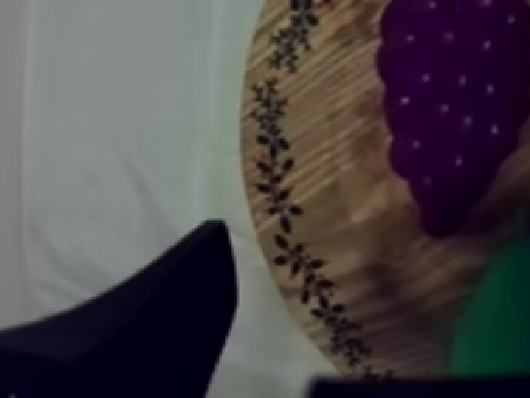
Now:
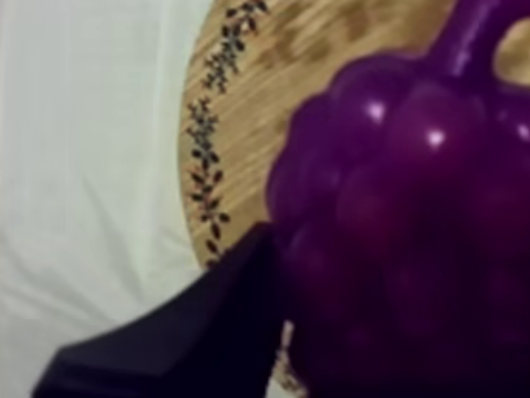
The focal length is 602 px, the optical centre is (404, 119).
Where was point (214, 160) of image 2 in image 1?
[283, 147]
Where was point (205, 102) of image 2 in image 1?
[272, 84]
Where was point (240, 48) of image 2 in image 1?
[313, 23]
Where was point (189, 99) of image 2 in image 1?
[254, 80]
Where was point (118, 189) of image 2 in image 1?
[168, 178]
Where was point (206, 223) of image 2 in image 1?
[275, 216]
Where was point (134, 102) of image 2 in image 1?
[185, 83]
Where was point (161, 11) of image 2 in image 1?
out of view
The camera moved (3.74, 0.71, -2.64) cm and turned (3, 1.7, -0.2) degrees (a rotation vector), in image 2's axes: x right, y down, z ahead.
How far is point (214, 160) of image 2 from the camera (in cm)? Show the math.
Same point in image 1: (283, 147)
Lens distortion: too large to triangulate
Depth by eye ≈ 33.9 cm
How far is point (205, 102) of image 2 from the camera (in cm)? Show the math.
Same point in image 1: (272, 84)
Lens distortion: too large to triangulate
Depth by eye ≈ 34.0 cm
